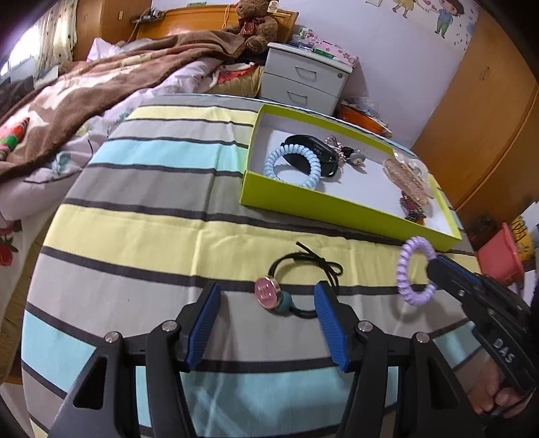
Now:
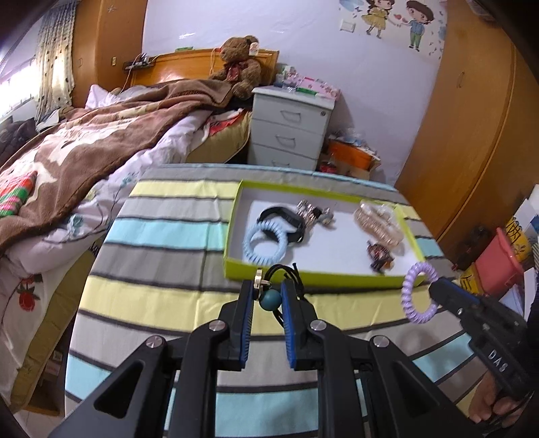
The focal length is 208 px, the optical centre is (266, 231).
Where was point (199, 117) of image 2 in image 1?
[209, 64]
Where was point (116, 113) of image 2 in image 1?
[119, 61]
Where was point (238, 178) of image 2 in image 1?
[255, 108]
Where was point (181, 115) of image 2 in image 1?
[190, 59]
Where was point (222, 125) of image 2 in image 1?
[232, 75]
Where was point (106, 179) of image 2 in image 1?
[101, 115]
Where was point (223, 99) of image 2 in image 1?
[235, 51]
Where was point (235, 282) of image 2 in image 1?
[253, 211]
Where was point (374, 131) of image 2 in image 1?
[388, 105]
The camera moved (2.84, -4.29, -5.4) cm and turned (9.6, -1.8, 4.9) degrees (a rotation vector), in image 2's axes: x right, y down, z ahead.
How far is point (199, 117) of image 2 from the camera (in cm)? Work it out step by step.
Match in image 1: (209, 64)
Lens distortion: too large to triangulate
Depth: about 75.1 cm
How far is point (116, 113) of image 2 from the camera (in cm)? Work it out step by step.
Match in image 1: (119, 61)
Lens distortion: too large to triangulate
Depth: about 79.5 cm
